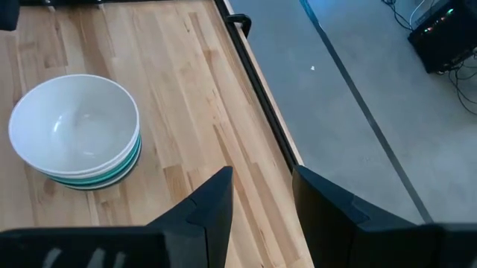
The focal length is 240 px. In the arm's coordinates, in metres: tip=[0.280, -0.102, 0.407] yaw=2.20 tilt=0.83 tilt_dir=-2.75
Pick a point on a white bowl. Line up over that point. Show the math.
White bowl: at (73, 126)
Spot straight below the gripper: (194, 232)
Error right in the picture ~ -0.207 m
Error up in the picture ~ 0.140 m
Picture right, in the arm's axes = (cos(yaw), sin(yaw)) = (cos(2.20), sin(2.20)) = (-0.589, 0.808)
Picture up, in the arm's axes = (-sin(yaw), cos(yaw)) = (-0.808, -0.589)
Move = error right * picture right + error up * picture up = -0.207 * (-0.589, 0.808) + 0.140 * (-0.808, -0.589) = (0.009, -0.250) m
Goal = tip + move = (0.280, -0.102) + (0.009, -0.250) = (0.289, -0.352) m
Distance to move = sqrt(0.009**2 + (-0.250)**2) = 0.250 m
Lined up before moving (within 0.02 m)? 0.250 >= 0.02, so no
